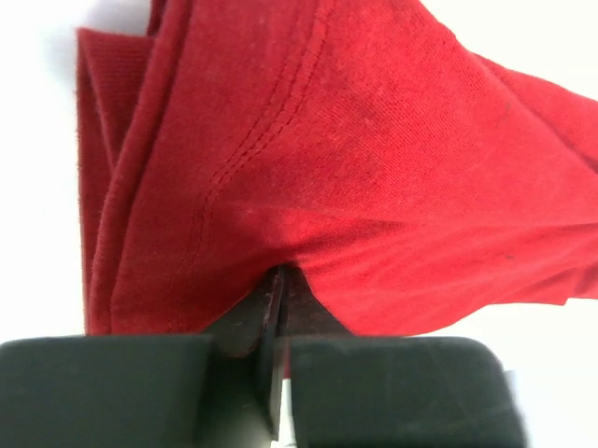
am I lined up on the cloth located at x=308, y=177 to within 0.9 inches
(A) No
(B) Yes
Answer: A
